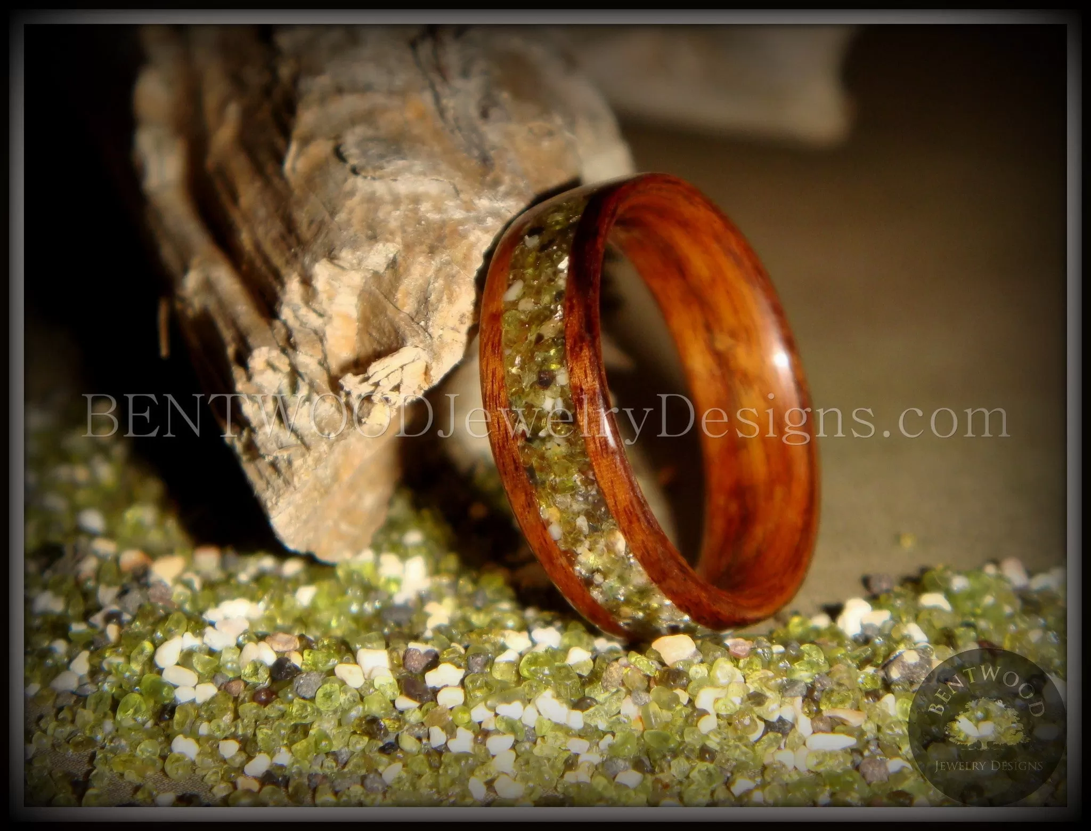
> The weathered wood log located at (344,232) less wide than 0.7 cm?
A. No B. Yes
A
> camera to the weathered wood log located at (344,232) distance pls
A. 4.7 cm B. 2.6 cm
A
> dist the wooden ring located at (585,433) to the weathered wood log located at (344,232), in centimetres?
1.6 cm
